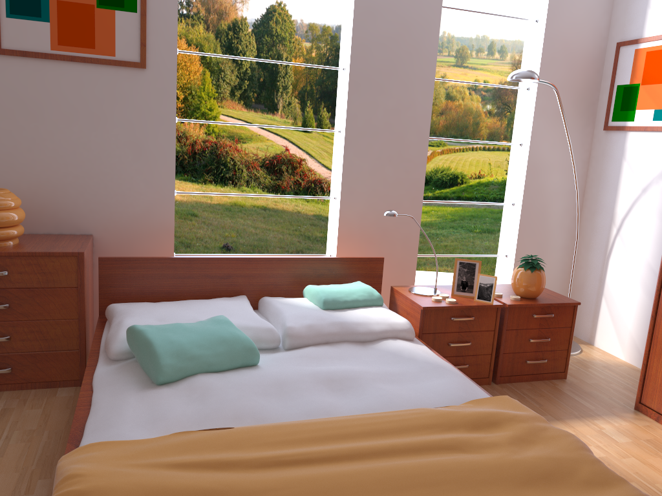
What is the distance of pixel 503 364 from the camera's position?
9.54ft

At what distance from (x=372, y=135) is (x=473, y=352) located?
129 cm

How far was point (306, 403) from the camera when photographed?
1865 millimetres

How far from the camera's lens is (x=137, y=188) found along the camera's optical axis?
2869mm

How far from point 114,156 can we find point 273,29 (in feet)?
8.56

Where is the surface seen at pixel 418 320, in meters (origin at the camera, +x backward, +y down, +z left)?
(-2.72, 0.34, -0.42)

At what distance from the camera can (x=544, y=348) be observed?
2.97m

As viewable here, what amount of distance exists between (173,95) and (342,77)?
93 centimetres

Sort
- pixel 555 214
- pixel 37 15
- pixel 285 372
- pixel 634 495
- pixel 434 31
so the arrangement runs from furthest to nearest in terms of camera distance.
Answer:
1. pixel 555 214
2. pixel 434 31
3. pixel 37 15
4. pixel 285 372
5. pixel 634 495

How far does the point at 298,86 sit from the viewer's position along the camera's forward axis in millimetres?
5067

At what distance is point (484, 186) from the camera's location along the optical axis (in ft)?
17.7

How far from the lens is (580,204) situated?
12.2ft

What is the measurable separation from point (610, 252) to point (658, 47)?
1186mm

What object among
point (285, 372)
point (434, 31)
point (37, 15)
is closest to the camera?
point (285, 372)

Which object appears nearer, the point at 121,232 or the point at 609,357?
the point at 121,232

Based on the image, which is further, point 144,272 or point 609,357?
point 609,357

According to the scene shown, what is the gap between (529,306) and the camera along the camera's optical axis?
2.86 m

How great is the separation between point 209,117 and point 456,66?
2.26m

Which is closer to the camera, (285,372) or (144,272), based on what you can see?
(285,372)

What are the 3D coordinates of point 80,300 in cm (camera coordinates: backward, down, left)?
(-250, 23, 109)

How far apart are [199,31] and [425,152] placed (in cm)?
250

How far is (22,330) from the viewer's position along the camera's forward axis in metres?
2.46

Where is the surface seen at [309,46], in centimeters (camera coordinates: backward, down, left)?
(-502, -177, 18)
